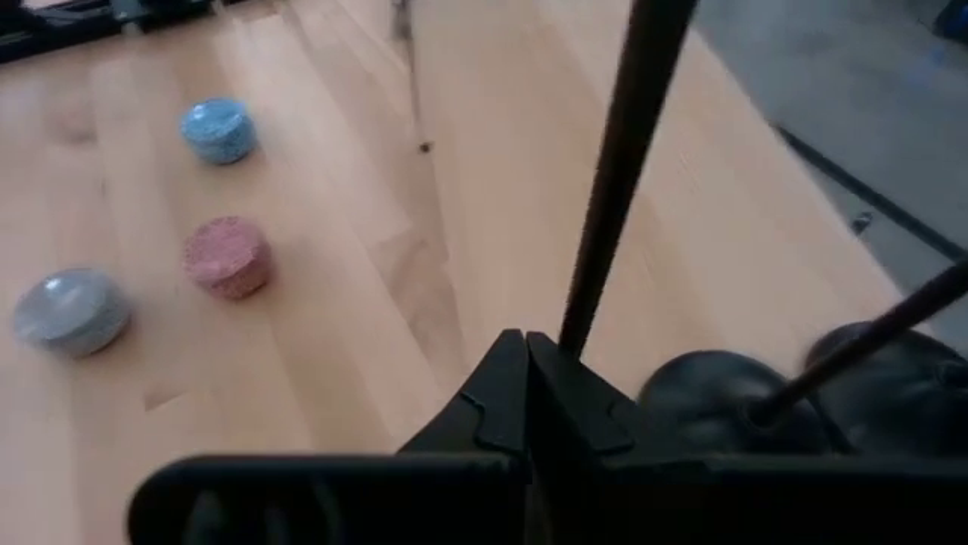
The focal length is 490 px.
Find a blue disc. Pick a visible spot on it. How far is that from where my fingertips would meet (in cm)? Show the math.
Where the fingertips would meet: at (529, 354), depth ≈ 10.9 cm
Blue disc: at (217, 121), depth ≈ 46.4 cm
Forward = object depth - fingertip depth = 46.4 - 10.9 = 35.5 cm
Right of the fingertips ≈ -26.1 cm
Down from the fingertips ≈ -15.9 cm
Straight-line distance = sqrt(forward^2 + right^2 + down^2) = sqrt(35.5^2 + (-26.1)^2 + (-15.9)^2) = 46.8 cm
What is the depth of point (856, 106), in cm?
186.0
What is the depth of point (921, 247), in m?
1.481
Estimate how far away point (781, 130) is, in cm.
177.8
